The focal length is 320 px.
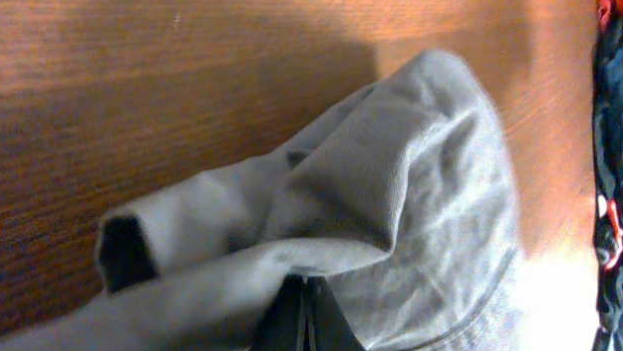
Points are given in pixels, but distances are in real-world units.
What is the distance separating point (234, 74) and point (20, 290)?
0.276 feet

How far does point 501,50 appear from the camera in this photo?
0.28 metres

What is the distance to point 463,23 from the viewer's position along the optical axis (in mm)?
227

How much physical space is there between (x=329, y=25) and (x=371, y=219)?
87mm

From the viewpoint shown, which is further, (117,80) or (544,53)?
(544,53)

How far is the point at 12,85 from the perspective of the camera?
0.246ft

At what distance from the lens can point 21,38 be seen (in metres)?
0.08

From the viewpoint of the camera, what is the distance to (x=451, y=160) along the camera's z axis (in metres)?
0.17

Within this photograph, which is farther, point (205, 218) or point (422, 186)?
point (422, 186)

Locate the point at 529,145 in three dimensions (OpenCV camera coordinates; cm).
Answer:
(22.1, -3.1, 32.6)

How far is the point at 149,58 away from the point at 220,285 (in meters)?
0.07

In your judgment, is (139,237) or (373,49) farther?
(373,49)

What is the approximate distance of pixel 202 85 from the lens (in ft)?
0.34

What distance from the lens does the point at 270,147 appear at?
0.12 metres

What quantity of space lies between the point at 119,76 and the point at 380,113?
3.62 inches

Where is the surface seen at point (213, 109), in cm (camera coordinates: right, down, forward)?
(-3.3, -2.2, 10.8)

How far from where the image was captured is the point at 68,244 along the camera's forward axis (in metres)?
0.08

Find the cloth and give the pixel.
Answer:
(389,195)
